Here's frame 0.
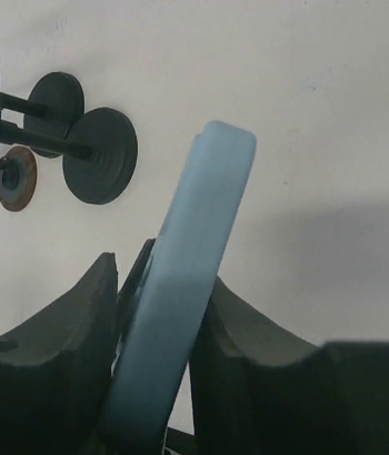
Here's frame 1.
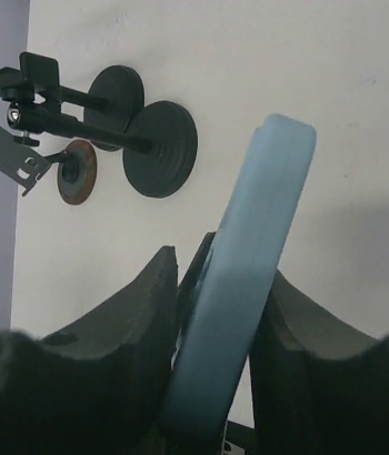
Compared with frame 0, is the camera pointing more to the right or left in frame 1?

Left

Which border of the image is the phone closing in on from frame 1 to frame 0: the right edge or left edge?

Left edge

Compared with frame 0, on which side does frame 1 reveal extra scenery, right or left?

Left

